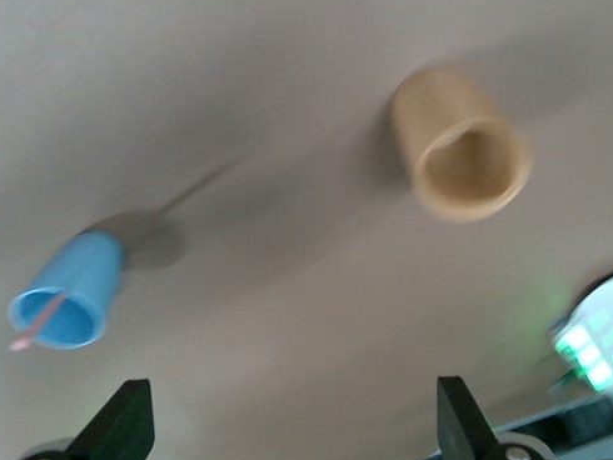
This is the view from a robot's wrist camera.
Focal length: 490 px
Q1. Range to the point at x=157, y=215, in metres?
A1. 0.52 meters

Q2. How far back from the lens is the point at x=352, y=76, in metres?
A2. 0.43 meters

Q3. Tell me how far into the scene the point at x=144, y=396 sits, measured from the camera. Give it in metres.
A3. 0.15 meters

Q4. what is distance of the point at x=601, y=78 to the camera
Give it in metres.
A4. 0.43 meters

Q5. For this image, determine the depth of the point at x=524, y=268. Give it in metres.
A5. 0.57 meters

Q6. Could you figure out which of the point at x=294, y=28 and the point at x=126, y=243 is farther away?
A6. the point at x=126, y=243

Q7. The point at x=294, y=28 and the point at x=601, y=78: distance, in metres?
A7. 0.28 meters

